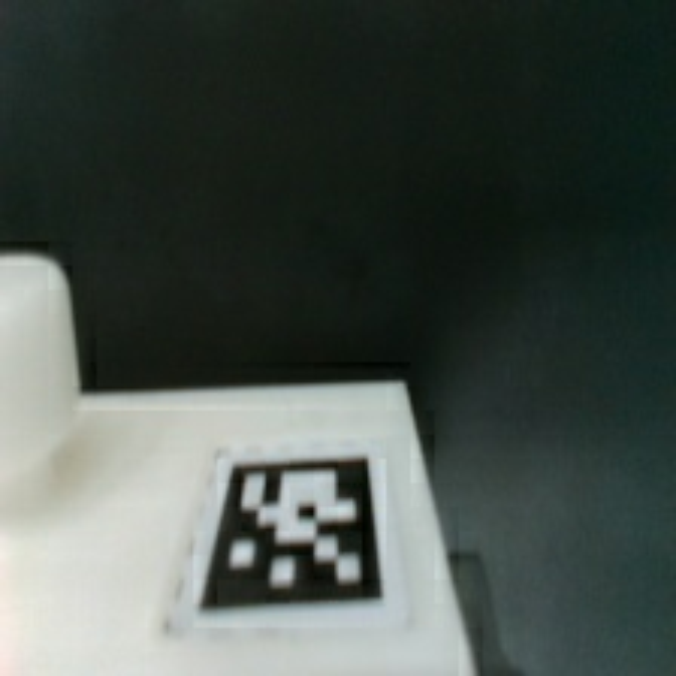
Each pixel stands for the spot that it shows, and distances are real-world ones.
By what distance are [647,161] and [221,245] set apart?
0.08 m

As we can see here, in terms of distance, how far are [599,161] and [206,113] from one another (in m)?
0.07

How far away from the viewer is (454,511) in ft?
0.34

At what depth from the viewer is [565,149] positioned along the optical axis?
0.09m

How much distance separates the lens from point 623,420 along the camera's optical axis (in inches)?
3.99

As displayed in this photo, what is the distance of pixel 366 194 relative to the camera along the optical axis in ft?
0.30

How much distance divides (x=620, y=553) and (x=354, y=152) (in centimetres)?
7.7

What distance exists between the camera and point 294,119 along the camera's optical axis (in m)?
0.09

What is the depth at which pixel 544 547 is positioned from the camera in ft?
0.34

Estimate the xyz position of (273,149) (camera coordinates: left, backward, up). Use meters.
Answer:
(0.013, -0.089, 0.019)

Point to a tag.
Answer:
(303, 538)

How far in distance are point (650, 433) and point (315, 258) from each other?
0.07 m

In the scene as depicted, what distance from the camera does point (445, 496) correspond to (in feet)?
0.33

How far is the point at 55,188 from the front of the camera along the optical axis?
0.09m

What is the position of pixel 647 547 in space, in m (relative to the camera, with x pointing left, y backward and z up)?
(-0.068, -0.107, -0.027)
